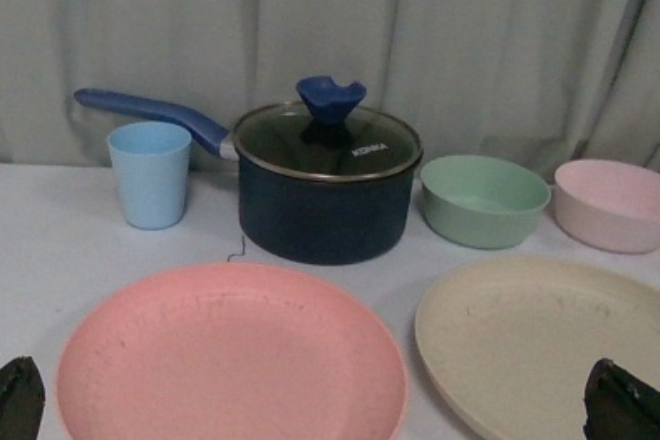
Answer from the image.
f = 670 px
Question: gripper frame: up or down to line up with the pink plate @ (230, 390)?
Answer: down

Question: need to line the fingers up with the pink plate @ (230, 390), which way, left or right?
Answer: left

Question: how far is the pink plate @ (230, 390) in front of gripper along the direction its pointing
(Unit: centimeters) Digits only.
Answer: 26

